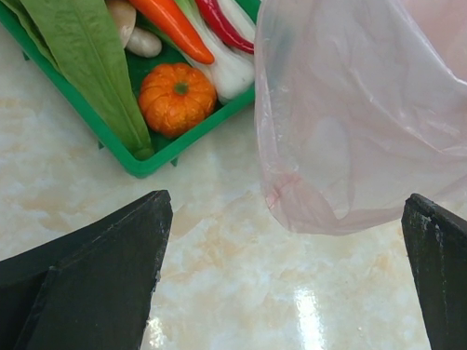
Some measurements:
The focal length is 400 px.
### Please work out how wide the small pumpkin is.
It's about 76 mm across.

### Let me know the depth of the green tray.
Estimated at 368 mm.

